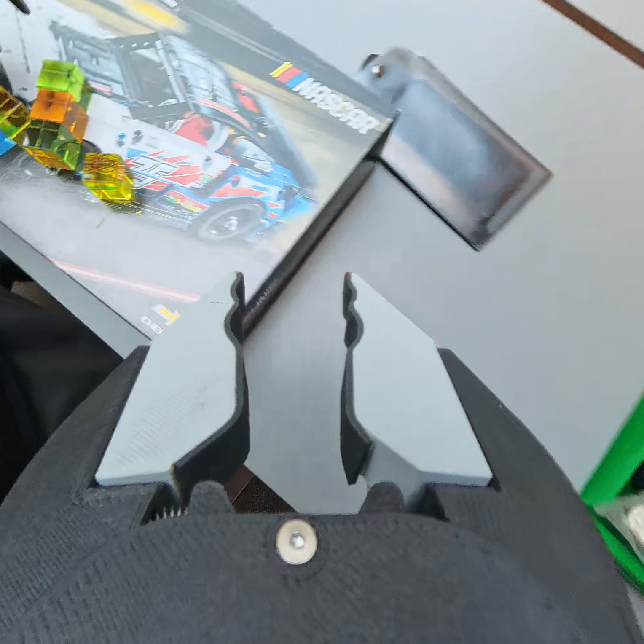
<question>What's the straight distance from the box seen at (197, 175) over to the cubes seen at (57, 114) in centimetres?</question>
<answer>10.7</answer>
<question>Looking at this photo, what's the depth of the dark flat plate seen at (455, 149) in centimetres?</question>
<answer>34.8</answer>
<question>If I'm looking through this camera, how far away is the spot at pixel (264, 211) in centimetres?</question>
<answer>25.6</answer>
